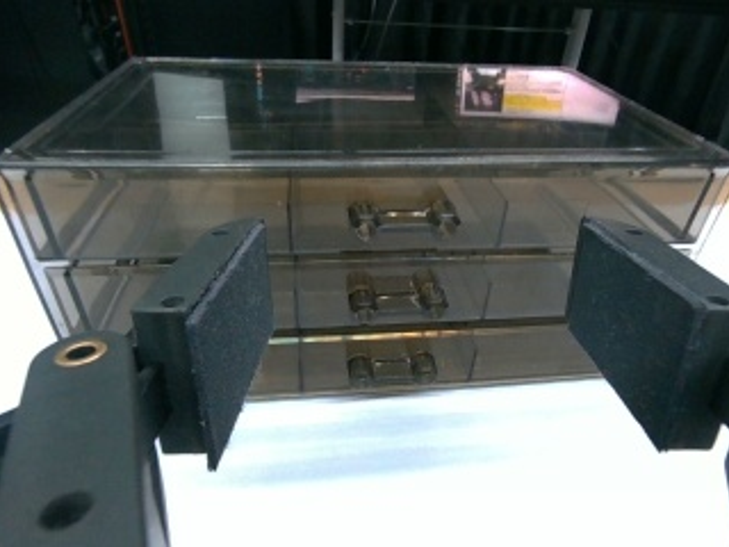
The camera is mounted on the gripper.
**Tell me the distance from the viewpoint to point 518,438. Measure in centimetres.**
19.3 cm.

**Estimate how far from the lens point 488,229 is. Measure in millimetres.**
168 mm.

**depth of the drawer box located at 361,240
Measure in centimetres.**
16.3 cm.

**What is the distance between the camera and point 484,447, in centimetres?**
18.9 cm.

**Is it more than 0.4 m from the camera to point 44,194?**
Nope.

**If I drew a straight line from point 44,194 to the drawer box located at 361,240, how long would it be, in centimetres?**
9.3 cm.

